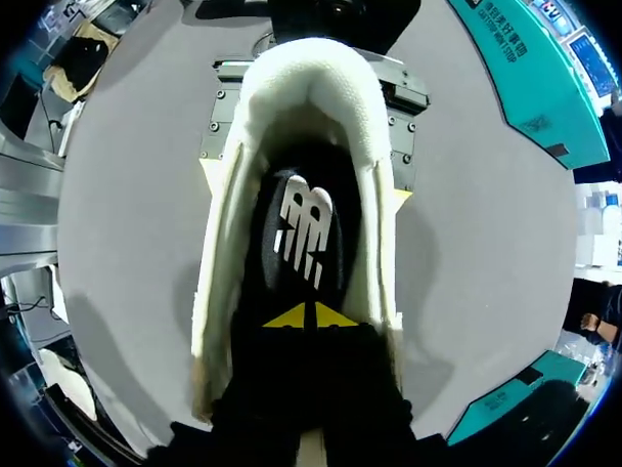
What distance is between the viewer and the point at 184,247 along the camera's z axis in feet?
0.51

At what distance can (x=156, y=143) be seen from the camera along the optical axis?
0.15 m

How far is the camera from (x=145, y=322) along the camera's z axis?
154 millimetres

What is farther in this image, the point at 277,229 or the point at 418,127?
the point at 418,127

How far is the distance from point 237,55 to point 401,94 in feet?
0.33

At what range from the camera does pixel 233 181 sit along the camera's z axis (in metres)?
0.07

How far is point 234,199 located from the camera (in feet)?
0.24

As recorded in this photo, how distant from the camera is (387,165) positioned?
63 millimetres

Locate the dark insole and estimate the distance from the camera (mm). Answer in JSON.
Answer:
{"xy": [301, 230], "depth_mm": 119}

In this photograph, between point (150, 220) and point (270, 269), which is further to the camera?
point (150, 220)

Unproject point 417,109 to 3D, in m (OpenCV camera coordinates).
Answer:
(0.063, -0.072, 0.100)

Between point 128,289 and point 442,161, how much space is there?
1.068ft

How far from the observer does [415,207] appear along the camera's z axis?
0.17m

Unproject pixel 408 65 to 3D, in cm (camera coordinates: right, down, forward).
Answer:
(10.6, -18.0, 16.3)

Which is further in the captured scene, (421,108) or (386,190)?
(421,108)

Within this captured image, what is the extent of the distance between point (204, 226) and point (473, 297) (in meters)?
0.26

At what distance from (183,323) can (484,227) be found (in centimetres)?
30.0

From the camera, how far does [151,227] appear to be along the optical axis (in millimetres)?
154
